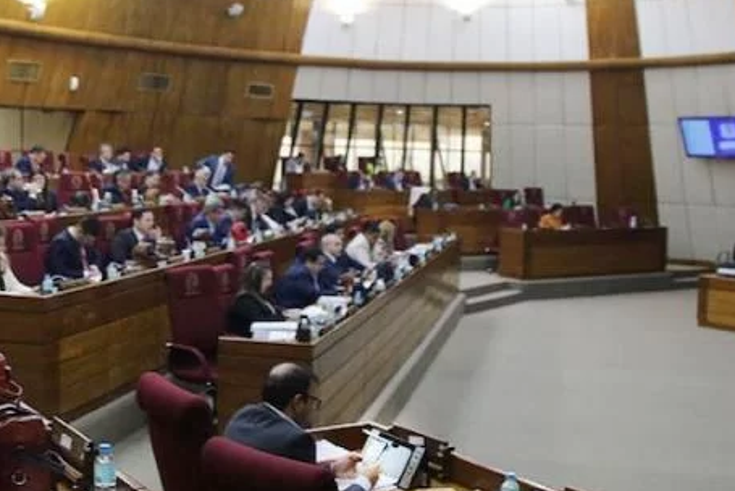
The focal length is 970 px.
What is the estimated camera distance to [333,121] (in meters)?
18.3

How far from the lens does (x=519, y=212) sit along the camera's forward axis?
15.2 metres

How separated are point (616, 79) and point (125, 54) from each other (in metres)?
8.00

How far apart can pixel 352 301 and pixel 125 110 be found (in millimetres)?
10104

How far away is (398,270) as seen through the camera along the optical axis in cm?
837

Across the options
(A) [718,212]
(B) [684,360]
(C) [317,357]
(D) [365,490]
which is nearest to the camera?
(D) [365,490]

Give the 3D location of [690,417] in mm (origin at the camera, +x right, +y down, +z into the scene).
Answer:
(2392, 1273, 7121)

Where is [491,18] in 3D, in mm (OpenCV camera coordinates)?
(2188, -3980, 17243)

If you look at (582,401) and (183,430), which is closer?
(183,430)

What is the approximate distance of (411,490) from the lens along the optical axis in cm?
345

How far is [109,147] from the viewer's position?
1469 centimetres

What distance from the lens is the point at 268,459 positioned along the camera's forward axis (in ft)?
9.26

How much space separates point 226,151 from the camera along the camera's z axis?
55.7 ft

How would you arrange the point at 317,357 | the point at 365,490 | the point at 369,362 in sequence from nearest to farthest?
the point at 365,490 → the point at 317,357 → the point at 369,362

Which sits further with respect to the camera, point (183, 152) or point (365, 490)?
point (183, 152)

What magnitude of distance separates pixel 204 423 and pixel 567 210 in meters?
12.8

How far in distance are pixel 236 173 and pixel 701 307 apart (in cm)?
859

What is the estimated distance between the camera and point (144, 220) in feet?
25.5

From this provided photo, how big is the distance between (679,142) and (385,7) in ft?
18.5

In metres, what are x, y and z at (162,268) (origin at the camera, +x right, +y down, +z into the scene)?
(-1.45, 0.17, 6.93)

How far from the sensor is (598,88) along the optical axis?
16.5 m

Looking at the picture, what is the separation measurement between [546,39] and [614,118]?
5.98 feet

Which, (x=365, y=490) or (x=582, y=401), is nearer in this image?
(x=365, y=490)
